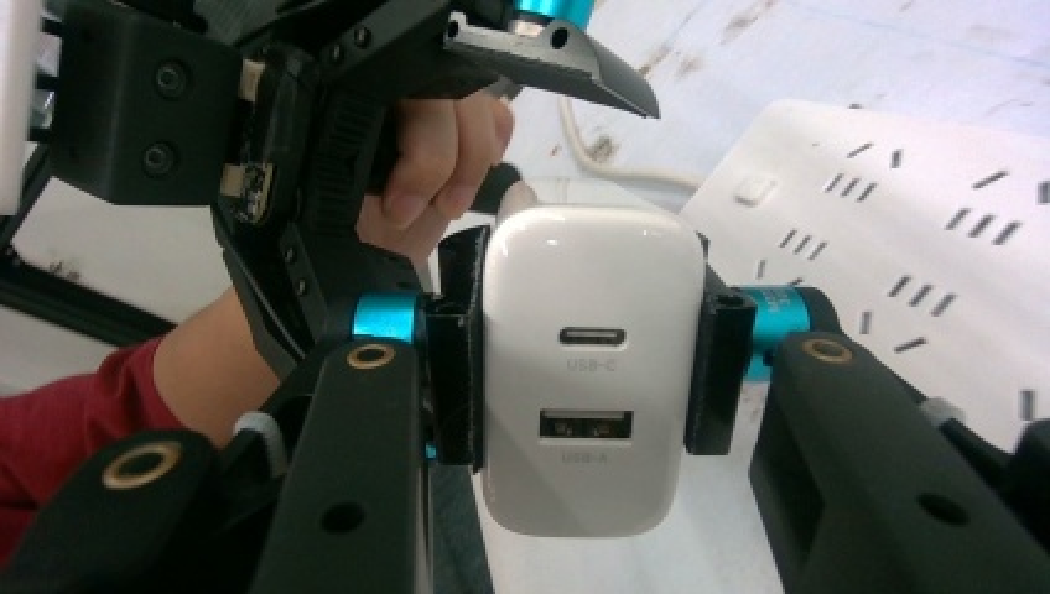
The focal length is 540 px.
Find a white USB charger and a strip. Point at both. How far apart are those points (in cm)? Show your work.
White USB charger: pixel (583, 372), depth ≈ 8.9 cm
Strip: pixel (919, 209), depth ≈ 16.6 cm
Difference in the image plane ≈ 12.0 cm
Depth difference = 16.6 - 8.9 = 7.7 cm
Distance = √(difference in the image plane² + depth difference²) = √(12.0² + 7.7²) = 14.3 cm
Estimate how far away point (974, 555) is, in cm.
4.6
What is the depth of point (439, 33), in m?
0.117
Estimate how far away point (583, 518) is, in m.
0.096
